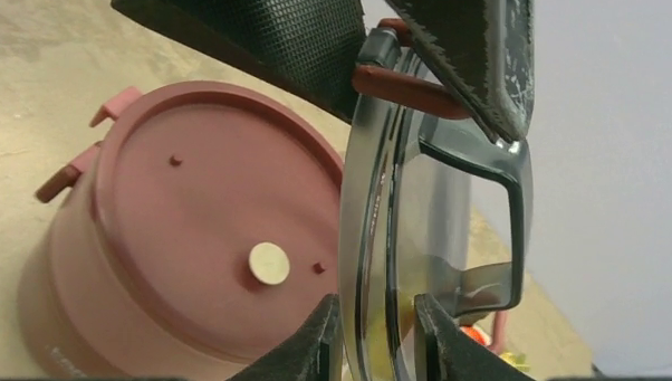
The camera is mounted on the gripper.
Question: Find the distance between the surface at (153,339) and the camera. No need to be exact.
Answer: 20 cm

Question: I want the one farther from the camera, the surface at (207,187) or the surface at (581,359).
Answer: the surface at (581,359)

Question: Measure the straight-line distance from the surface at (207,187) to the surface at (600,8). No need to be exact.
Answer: 51 cm

